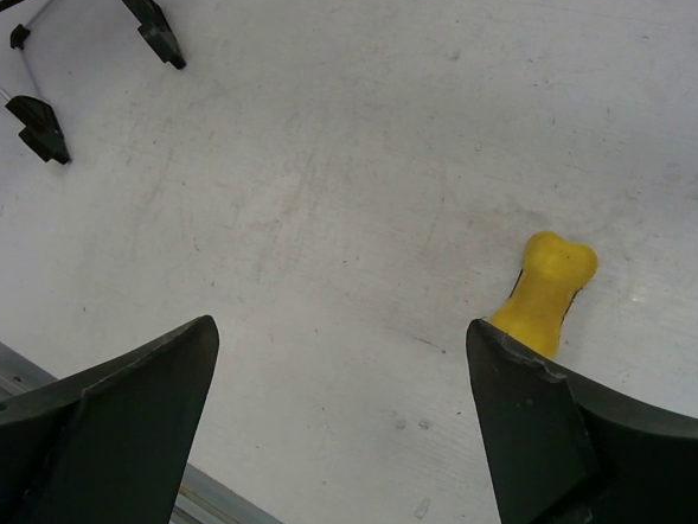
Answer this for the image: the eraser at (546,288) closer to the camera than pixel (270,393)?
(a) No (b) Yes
(b) Yes
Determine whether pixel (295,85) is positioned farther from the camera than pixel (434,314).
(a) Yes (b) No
(a) Yes
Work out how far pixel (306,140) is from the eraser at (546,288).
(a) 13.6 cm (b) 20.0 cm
(b) 20.0 cm
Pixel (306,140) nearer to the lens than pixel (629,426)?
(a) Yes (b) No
(b) No
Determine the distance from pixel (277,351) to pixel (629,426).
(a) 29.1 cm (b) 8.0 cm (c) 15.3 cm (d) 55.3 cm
(a) 29.1 cm
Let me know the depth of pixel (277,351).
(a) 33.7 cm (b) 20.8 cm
(a) 33.7 cm
